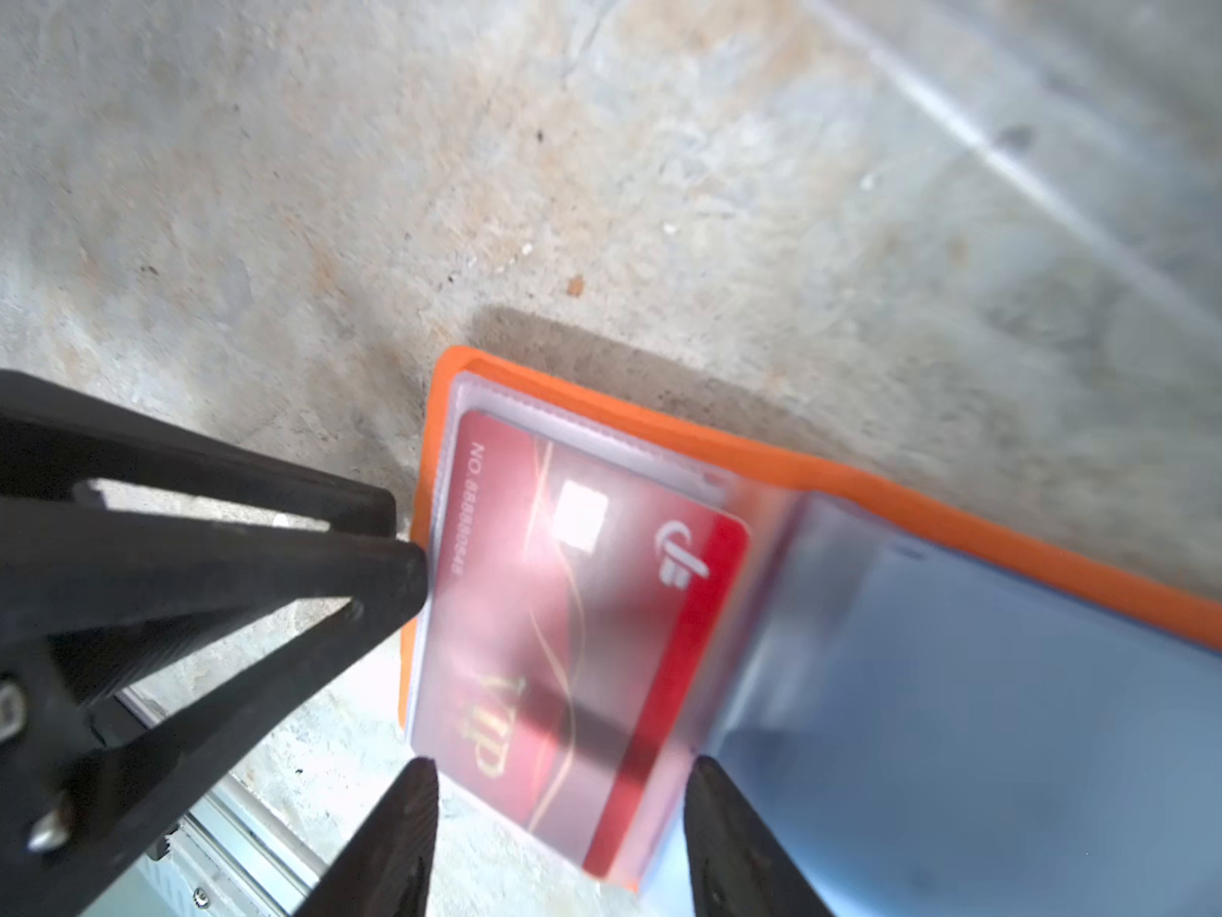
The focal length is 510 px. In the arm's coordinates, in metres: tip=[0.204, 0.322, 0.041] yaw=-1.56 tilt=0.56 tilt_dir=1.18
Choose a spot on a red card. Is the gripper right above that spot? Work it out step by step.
Red card: pixel (560, 604)
Spot straight below the gripper: (582, 737)
Error right in the image: about -0.005 m
Error up in the image: about 0.028 m
Image right, in the arm's axes = (cos(yaw), sin(yaw)) = (cos(-1.56), sin(-1.56)) = (0.011, -1.000)
Image up, in the arm's axes = (-sin(yaw), cos(yaw)) = (1.000, 0.011)
Move = error right * image right + error up * image up = -0.005 * (0.011, -1.000) + 0.028 * (1.000, 0.011) = (0.028, 0.005) m
Target = tip + move = (0.204, 0.322) + (0.028, 0.005) = (0.232, 0.327) m
Distance to move = sqrt(0.028^2 + 0.005^2) = 0.028 m
Lined up (within 0.02 m)? 0.028 >= 0.02, so no
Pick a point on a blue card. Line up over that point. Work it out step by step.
Blue card: pixel (995, 715)
Spot straight below the gripper: (582, 737)
Error right in the image: about 0.064 m
Error up in the image: about 0.024 m
Image right, in the arm's axes = (cos(yaw), sin(yaw)) = (cos(-1.56), sin(-1.56)) = (0.011, -1.000)
Image up, in the arm's axes = (-sin(yaw), cos(yaw)) = (1.000, 0.011)
Move = error right * image right + error up * image up = 0.064 * (0.011, -1.000) + 0.024 * (1.000, 0.011) = (0.025, -0.064) m
Target = tip + move = (0.204, 0.322) + (0.025, -0.064) = (0.229, 0.258) m
Distance to move = sqrt(0.025^2 + (-0.064)^2) = 0.069 m
Lined up before the move (within 0.02 m)? 0.069 >= 0.02, so no
